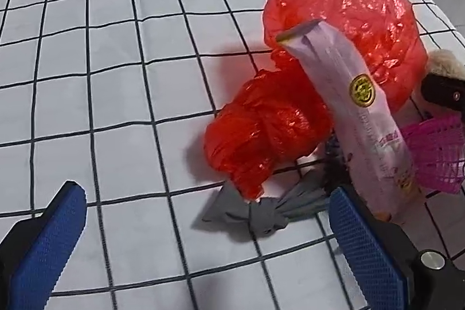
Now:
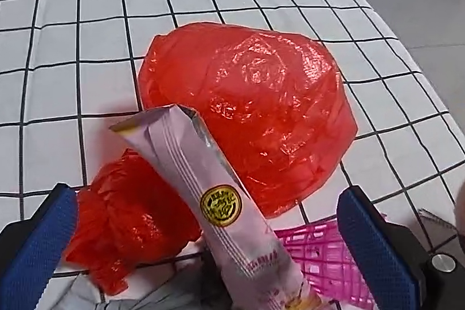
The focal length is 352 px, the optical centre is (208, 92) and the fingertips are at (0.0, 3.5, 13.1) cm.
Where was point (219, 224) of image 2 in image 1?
[362, 105]
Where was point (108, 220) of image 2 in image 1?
[261, 120]
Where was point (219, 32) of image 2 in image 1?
out of view
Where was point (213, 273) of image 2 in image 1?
[338, 168]
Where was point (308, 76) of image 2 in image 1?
[398, 10]
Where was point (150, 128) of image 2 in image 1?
[307, 35]
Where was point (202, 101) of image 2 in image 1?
[334, 21]
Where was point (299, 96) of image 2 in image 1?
[394, 23]
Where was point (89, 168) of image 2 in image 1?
[215, 95]
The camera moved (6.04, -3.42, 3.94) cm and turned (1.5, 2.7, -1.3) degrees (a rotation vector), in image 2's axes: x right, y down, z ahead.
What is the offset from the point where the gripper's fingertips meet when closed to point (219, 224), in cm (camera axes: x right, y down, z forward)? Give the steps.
In image 1: (362, 105)
Lens distortion: too large to triangulate
Depth by eye ≈ 11.6 cm
Right of the camera ≈ 0.4 cm
Down from the camera ≈ 4.6 cm
From the fingertips = (right, down, depth) − fingertips = (0.4, 4.6, 11.6) − (0.0, 3.5, 13.1) = (0.4, 1.1, -1.5) cm
Would the fingertips close on that exact spot? yes
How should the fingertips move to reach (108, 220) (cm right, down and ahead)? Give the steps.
In image 1: (261, 120)
Lens distortion: large, but it mostly cancels out here
Corrected for the turn = (261, 120) rotated by (-1.5, -2.7, 1.3) degrees = (244, 130)
Shift in x = 244 − 108 = 136 px
Pixels from centre = 244 − 208 = 36 px
Depth = (focal length × move right − pixels from centre × move ahead) / shift = (352 × 6.04 − 36 × 3.94) / 136 = (2126.08 − 141.84) / 136 = 1984.24 / 136 = 14.6 cm
Right of the camera ≈ -4.5 cm
Down from the camera ≈ 5.7 cm
From the fingertips = (right, down, depth) − fingertips = (-4.5, 5.7, 14.6) − (0.0, 3.5, 13.1) = (-4.5, 2.2, 1.5) cm
Would the fingertips close on that exact spot? no
